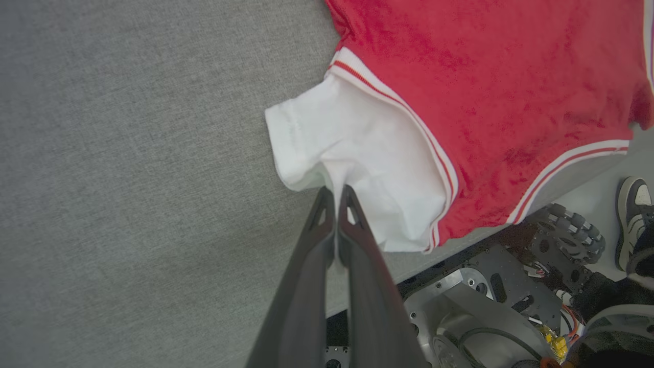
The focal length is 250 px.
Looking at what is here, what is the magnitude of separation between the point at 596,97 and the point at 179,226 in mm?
334

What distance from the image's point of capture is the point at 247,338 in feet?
0.546

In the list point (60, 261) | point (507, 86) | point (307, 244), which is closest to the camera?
point (307, 244)

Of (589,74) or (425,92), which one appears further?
(589,74)

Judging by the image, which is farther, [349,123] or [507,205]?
[507,205]

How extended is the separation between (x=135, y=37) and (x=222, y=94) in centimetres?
5.5

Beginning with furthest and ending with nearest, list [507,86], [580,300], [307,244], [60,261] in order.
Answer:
[580,300] > [507,86] > [60,261] > [307,244]

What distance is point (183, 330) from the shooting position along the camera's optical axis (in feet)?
0.507

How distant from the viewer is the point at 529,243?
417mm

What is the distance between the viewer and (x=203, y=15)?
139mm

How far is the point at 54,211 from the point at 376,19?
8.52 inches

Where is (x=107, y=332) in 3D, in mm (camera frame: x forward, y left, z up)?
(143, 133, -95)

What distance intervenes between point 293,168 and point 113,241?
0.365 ft

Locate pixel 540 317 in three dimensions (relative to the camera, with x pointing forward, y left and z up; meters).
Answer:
(0.445, -0.401, -0.264)

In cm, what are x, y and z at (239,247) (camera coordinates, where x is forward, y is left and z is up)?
(15.6, 5.5, -4.5)

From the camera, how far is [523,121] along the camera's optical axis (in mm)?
183

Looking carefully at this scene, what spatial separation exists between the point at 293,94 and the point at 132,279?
5.76 inches

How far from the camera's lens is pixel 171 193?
0.469ft

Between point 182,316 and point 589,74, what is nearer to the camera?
point 182,316

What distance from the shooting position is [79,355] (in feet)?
0.464

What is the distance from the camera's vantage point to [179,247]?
0.483ft

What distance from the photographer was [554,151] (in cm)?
20.0

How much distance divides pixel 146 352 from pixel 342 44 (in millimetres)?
229
